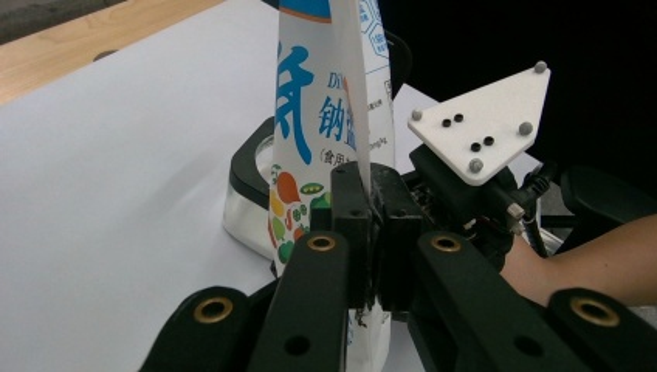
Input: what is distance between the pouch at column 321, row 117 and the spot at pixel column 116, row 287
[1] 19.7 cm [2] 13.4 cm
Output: [1] 19.7 cm
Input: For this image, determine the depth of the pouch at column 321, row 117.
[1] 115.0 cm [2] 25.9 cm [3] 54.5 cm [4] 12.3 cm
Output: [4] 12.3 cm
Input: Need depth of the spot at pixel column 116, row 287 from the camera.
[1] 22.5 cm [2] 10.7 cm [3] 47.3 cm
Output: [1] 22.5 cm
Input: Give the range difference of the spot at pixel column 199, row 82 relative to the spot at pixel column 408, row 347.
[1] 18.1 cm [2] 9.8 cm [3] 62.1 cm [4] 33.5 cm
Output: [2] 9.8 cm
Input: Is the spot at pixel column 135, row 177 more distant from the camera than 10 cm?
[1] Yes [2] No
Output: [1] Yes
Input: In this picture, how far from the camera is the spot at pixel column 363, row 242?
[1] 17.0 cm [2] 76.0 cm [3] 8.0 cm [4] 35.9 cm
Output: [3] 8.0 cm
